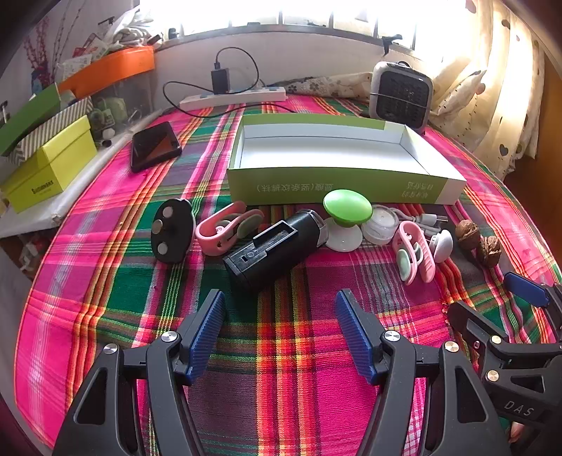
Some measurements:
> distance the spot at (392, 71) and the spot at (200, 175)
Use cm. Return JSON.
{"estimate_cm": 35.7}
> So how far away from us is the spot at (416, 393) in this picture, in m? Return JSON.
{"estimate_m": 0.079}
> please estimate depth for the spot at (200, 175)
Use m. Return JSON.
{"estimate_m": 0.212}
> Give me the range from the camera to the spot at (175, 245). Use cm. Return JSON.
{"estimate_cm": 13.4}
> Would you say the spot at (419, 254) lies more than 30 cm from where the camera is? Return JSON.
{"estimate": false}
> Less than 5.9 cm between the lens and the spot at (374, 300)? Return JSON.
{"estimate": false}
